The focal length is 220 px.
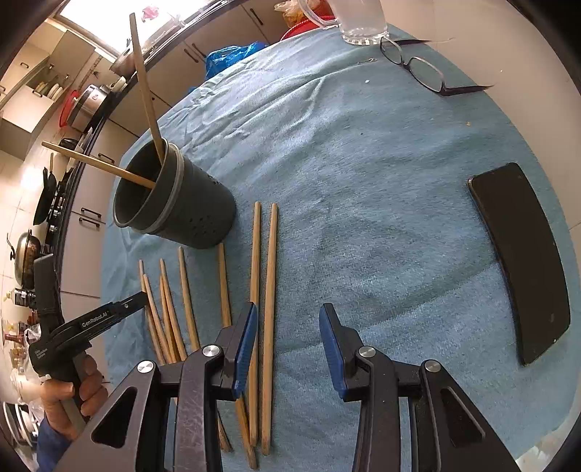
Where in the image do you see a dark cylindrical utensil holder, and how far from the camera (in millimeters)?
(185, 203), 160 millimeters

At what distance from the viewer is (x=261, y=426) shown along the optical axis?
156 millimetres

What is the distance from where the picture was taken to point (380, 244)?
0.16m

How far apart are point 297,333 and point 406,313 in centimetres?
8.6

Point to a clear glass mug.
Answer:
[359,18]

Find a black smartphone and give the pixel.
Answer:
[523,254]

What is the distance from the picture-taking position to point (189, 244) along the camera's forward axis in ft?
0.68

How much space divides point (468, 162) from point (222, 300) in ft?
0.85

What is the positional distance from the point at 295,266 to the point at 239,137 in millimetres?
180

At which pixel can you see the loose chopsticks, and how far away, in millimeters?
[185, 290], 222 millimeters

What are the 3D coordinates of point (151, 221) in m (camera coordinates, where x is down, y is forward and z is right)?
(-0.022, 0.147, -0.103)

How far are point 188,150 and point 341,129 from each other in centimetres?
22.8

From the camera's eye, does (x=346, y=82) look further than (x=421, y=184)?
Yes

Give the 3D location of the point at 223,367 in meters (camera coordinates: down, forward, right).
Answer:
(0.042, 0.070, -0.023)

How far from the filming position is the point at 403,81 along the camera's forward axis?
6.91 inches

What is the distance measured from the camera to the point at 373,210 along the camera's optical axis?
16.6 cm

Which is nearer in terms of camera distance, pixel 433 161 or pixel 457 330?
pixel 457 330

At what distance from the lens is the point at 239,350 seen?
0.08 meters

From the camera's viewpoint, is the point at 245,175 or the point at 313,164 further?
the point at 245,175

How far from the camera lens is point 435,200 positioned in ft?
0.48

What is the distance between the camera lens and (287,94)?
23.5cm
